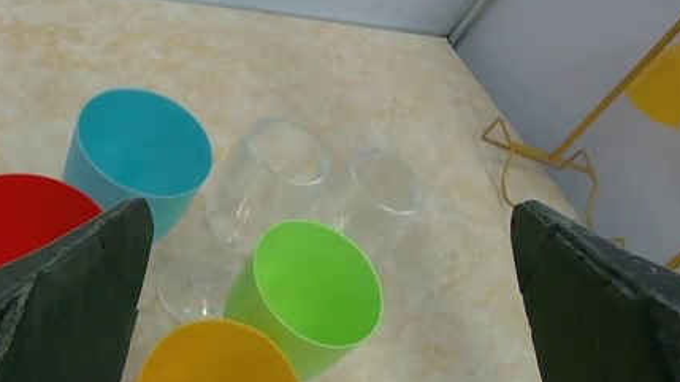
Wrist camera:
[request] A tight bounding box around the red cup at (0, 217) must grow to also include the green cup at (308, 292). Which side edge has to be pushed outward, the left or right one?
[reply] right
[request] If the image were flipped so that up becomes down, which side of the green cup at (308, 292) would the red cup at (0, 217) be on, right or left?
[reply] left
